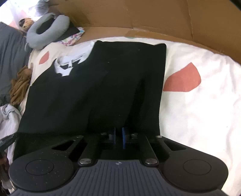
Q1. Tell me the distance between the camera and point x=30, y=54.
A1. 0.471m

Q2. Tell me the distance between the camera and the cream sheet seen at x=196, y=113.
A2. 0.145m

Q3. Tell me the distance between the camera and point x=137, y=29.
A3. 0.318m

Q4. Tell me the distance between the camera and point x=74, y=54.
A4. 0.355m

